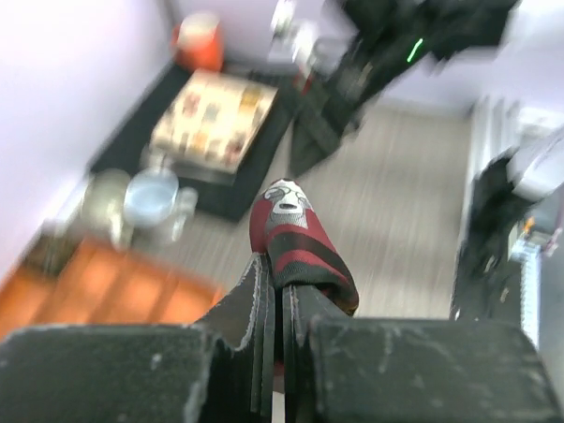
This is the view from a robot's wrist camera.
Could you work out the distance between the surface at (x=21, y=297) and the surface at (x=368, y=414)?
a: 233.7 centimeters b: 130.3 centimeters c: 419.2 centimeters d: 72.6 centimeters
d
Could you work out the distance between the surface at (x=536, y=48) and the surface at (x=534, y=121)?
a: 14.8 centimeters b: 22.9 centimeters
a
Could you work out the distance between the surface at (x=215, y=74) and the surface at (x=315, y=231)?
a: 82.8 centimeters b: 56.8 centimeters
a
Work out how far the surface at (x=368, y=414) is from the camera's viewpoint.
2.9 centimeters
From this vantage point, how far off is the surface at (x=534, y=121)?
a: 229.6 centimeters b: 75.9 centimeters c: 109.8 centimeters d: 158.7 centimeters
b
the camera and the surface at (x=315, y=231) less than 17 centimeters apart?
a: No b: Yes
b
